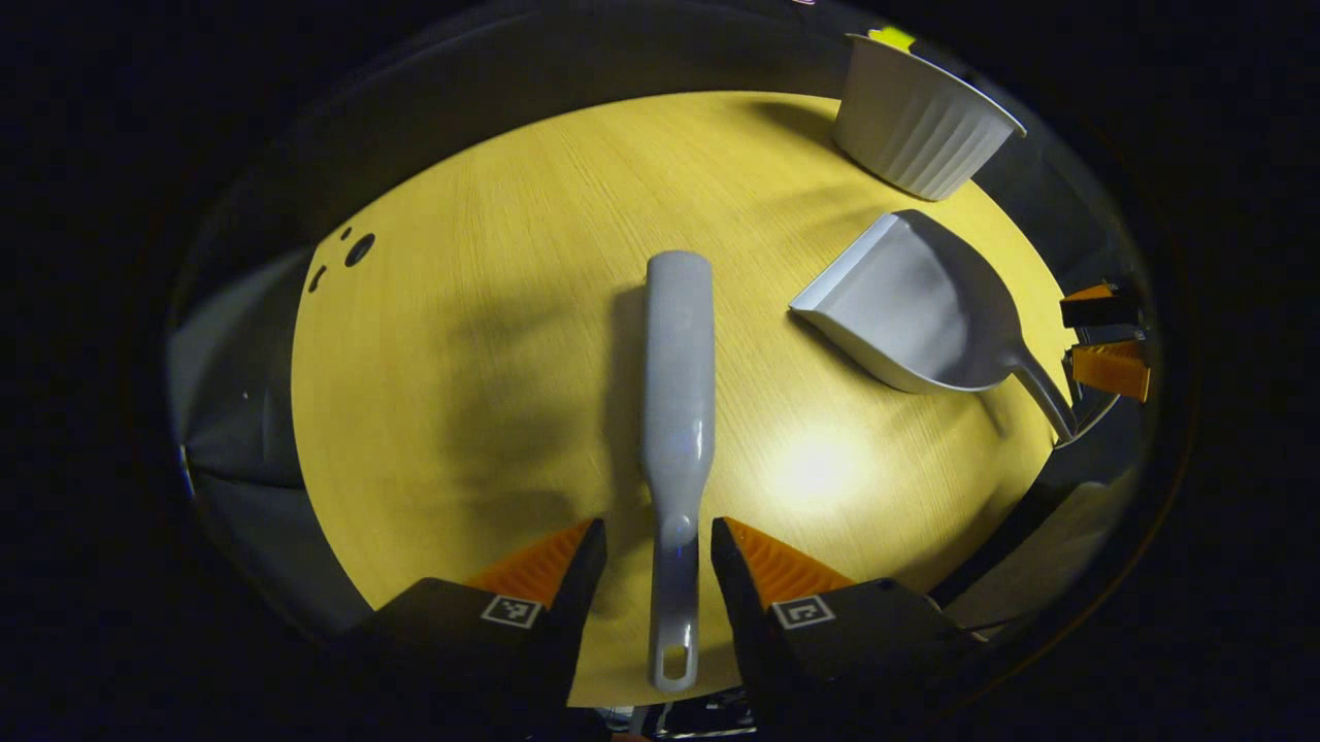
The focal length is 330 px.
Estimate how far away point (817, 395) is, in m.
0.183
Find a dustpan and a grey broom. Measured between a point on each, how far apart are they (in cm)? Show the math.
Dustpan: pixel (908, 309), depth ≈ 20.4 cm
Grey broom: pixel (675, 412), depth ≈ 12.6 cm
Gap in the image plane ≈ 20.8 cm
Depth gap = 20.4 - 12.6 = 7.8 cm
Distance = √(gap in the image plane² + depth gap²) = √(20.8² + 7.8²) = 22.2 cm
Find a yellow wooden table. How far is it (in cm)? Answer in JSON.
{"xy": [495, 340], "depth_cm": 19.1}
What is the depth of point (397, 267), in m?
0.207
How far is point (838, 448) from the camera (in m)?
0.174
